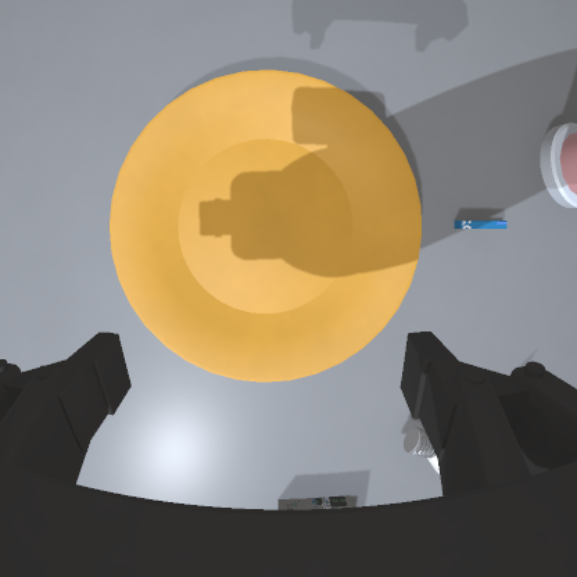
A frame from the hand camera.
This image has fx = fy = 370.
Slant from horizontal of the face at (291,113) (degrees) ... 24 deg
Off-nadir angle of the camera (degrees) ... 11 deg
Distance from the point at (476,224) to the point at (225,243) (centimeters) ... 21.4 cm
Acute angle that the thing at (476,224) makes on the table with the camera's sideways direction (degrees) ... 2 deg
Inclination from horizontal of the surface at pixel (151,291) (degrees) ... 25 deg
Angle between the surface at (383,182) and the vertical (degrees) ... 65 deg
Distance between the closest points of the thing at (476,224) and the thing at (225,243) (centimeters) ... 4.4 cm
